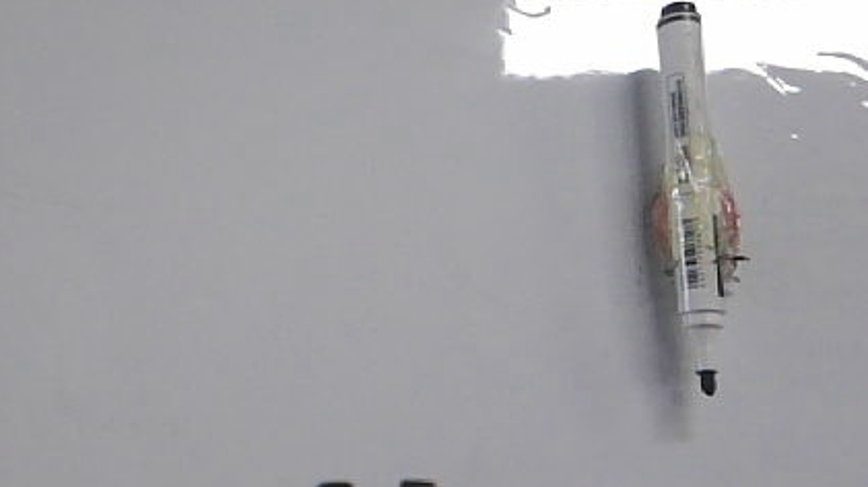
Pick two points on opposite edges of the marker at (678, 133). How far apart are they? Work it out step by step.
Actual span ≈ 11.6 cm
Endpoints: (657, 20), (718, 336)
Span in the image = sqrt((718 - 657)^2 + (336 - 20)^2) = 322 px
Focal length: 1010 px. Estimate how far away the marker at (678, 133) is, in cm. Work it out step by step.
Distance = focal length * actual span / span in the image = 1010 * 11.6 / 322 = 36.4 cm
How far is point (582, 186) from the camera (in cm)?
36.4
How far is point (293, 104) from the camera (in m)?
0.374
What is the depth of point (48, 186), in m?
0.363
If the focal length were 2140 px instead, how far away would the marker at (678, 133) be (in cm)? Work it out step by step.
Distance = focal length * actual span / span in the image = 2140 * 11.6 / 322 = 77.1 cm
